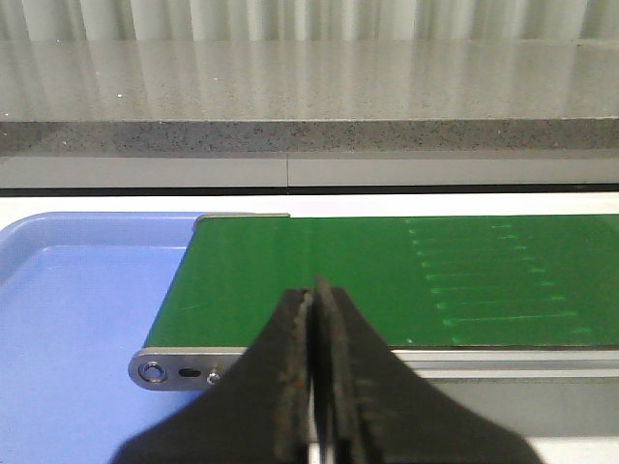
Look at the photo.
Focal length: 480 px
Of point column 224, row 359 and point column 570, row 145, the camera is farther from point column 570, row 145.
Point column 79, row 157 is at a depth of 0.560 meters.
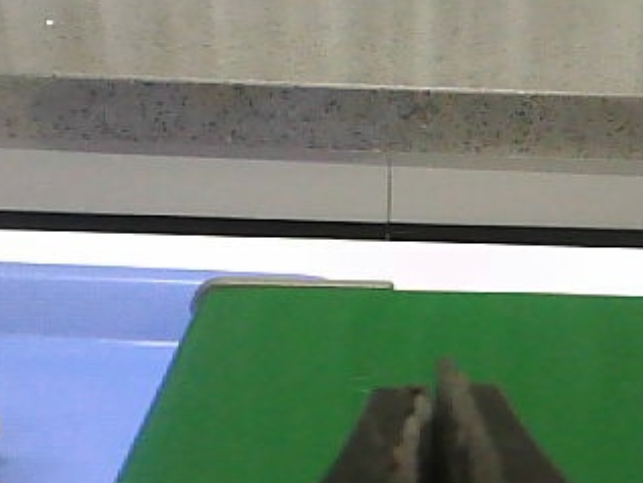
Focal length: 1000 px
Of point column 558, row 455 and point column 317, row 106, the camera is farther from point column 317, row 106.
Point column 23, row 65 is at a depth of 0.575 meters.
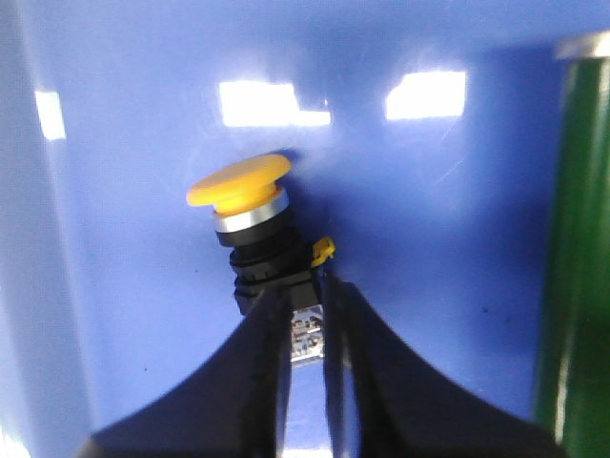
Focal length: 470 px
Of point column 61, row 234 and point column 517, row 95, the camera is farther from point column 61, row 234.
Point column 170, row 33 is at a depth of 0.167 meters.
